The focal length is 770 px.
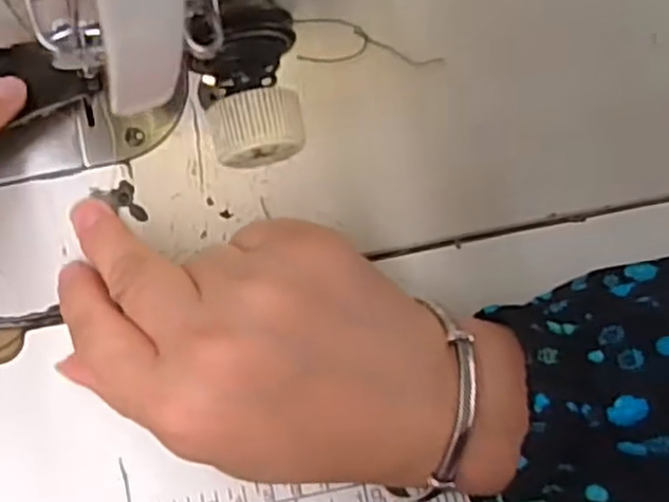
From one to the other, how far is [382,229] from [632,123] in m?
0.117

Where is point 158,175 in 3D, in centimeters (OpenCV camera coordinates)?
(-6.7, -2.8, 28.2)

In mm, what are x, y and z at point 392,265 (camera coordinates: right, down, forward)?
(20, 6, 301)

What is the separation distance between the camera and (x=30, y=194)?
27.3 cm

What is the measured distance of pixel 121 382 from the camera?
219mm

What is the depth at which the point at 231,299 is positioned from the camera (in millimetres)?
212

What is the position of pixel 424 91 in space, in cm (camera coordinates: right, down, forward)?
(3.3, -6.3, 31.2)

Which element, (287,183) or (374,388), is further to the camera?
(287,183)

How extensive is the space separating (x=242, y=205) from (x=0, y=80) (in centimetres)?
9.9

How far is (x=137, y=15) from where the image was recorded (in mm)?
139

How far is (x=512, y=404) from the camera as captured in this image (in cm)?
23.3

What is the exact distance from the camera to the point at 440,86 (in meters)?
0.314

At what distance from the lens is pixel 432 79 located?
0.313m

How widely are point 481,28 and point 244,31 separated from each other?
0.185 metres

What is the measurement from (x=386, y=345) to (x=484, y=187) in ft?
0.351

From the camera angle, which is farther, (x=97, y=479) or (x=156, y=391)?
(x=97, y=479)

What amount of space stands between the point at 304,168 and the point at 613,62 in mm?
139

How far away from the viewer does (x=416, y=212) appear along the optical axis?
0.304 m

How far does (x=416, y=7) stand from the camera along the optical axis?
1.035 feet

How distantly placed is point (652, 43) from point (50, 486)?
0.291 m

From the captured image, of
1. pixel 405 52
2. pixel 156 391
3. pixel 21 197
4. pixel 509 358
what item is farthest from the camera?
pixel 405 52

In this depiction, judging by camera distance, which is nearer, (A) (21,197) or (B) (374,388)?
(B) (374,388)

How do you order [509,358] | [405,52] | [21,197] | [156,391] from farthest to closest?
[405,52], [21,197], [509,358], [156,391]
